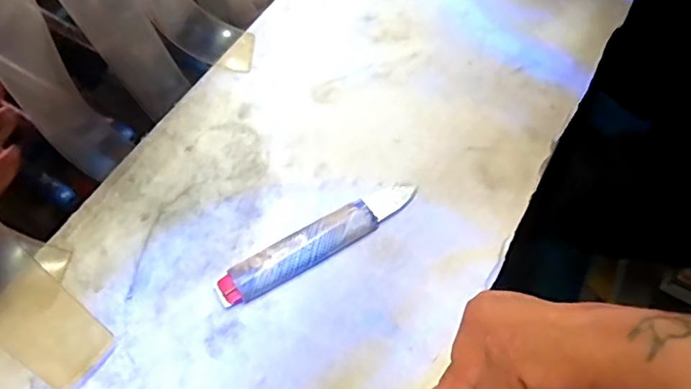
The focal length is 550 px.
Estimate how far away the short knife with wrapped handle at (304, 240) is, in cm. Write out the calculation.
Edges: (218, 297), (416, 187)
Real size ~ 16.9 cm
Size in pixels = sqrt((416 - 218)**2 + (297 - 187)**2) = 227 px
Distance = focal length * real size / size in pixels = 550 * 16.9 / 227 = 40.9 cm
